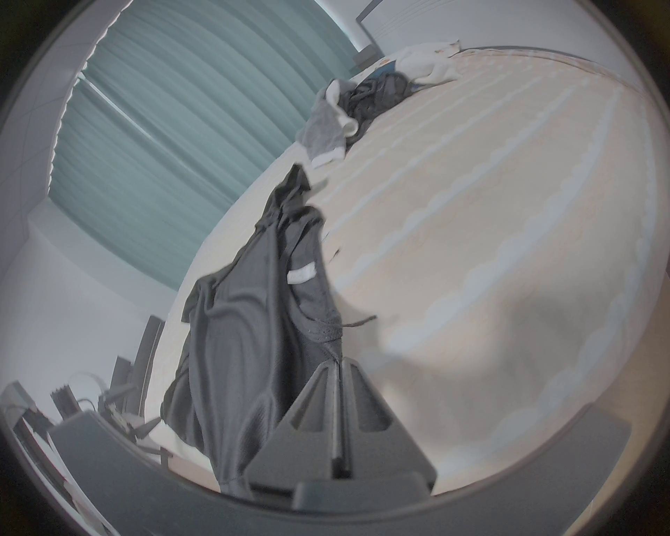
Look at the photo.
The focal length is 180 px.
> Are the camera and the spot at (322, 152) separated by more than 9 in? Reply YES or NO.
YES
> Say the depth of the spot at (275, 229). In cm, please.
I'd estimate 28.4 cm.
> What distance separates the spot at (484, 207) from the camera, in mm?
Estimated at 109 mm.
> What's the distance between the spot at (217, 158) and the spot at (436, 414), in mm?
The distance is about 1872 mm.
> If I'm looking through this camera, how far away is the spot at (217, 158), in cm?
123.9 cm from the camera.
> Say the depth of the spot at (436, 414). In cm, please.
Around 7.2 cm.
